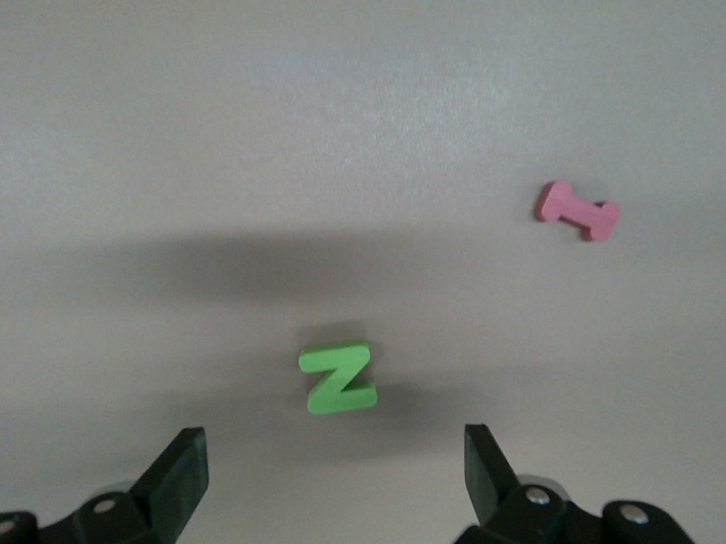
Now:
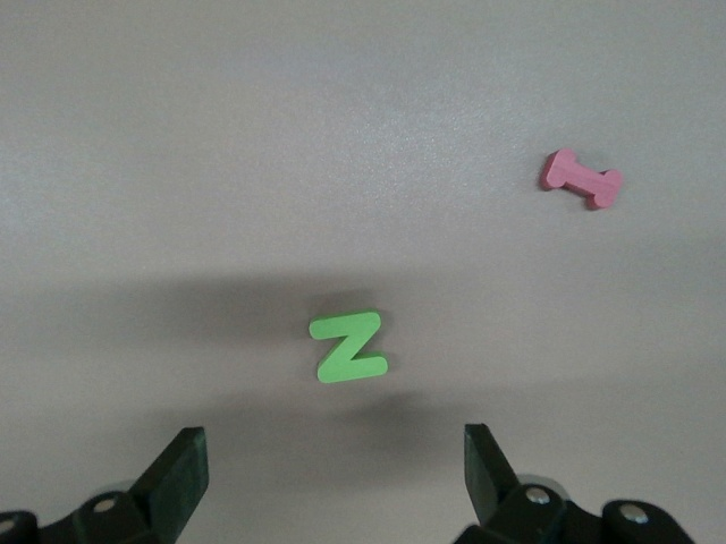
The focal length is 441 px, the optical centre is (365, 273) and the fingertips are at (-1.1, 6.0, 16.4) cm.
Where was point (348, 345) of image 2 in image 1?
[337, 378]
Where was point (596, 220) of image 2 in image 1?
[591, 250]
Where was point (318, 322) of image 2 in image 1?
[307, 355]
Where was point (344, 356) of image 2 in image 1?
[333, 388]
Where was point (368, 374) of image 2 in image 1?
[358, 405]
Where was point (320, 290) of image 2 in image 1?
[310, 319]
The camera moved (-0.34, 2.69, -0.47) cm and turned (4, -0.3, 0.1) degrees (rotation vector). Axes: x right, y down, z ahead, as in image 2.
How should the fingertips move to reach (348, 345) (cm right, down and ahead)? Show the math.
Match in image 1: (337, 378)
Lens distortion: small
With the camera's turn undone = (337, 378) rotated by (-4, 0.3, -0.1) degrees = (339, 411)
Shift in y = 411 − 345 = 66 px
Pixels from centre = 411 − 273 = 138 px
Depth = (focal length × move down − pixels from centre × move ahead) / shift = (441 × 2.69 − 138 × (-0.47)) / 66 = (1186.29 − (-64.86)) / 66 = 1251.15 / 66 = 19.0 cm
Right of the camera = (x − centre x) × depth / focal length = (348 − 365) × 19.0 / 441 = -0.7 cm
Down from the camera = (y − centre y) × depth / focal length = (345 − 273) × 19.0 / 441 = 3.1 cm
Offset = (right, down, depth) − fingertips = (-0.7, 3.1, 19.0) − (-1.1, 6.0, 16.4) = (0.4, -2.9, 2.6) cm
If I closed now, would that point be between the fingertips? no
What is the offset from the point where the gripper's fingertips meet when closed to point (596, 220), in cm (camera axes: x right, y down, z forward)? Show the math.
Match in image 1: (591, 250)
Lens distortion: small
With the camera's turn undone = (591, 250) rotated by (-4, 0.3, -0.1) degrees = (594, 280)
Shift in y = 280 − 220 = 60 px
Pixels from centre = 280 − 273 = 7 px
Depth = (focal length × move down − pixels from centre × move ahead) / shift = (441 × 2.69 − 7 × (-0.47)) / 60 = (1186.29 − (-3.29)) / 60 = 1189.58 / 60 = 19.8 cm
Right of the camera = (x − centre x) × depth / focal length = (596 − 365) × 19.8 / 441 = 10.4 cm
Down from the camera = (y − centre y) × depth / focal length = (220 − 273) × 19.8 / 441 = -2.4 cm
Offset = (right, down, depth) − fingertips = (10.4, -2.4, 19.8) − (-1.1, 6.0, 16.4) = (11.5, -8.4, 3.4) cm
If I closed now, would that point be between the fingertips? no
